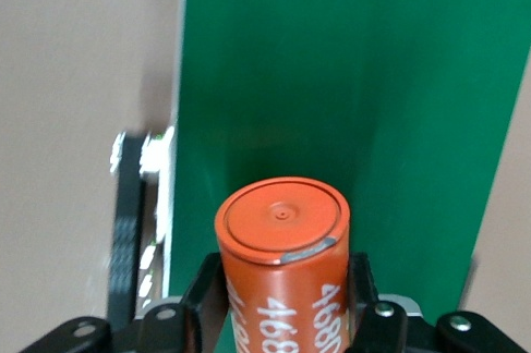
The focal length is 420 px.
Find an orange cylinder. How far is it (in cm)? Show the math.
Location: (282, 228)
Edge pixels: (226, 275), (346, 275)
Apparent size = 346 - 226 = 120 px
Physical size ≈ 3.8 cm
Distance from the camera = focal length * physical size / apparent size = 420 * 3.8 / 120 = 13.3 cm
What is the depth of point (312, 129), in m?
0.18
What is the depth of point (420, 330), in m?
0.11
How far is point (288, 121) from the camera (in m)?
0.17
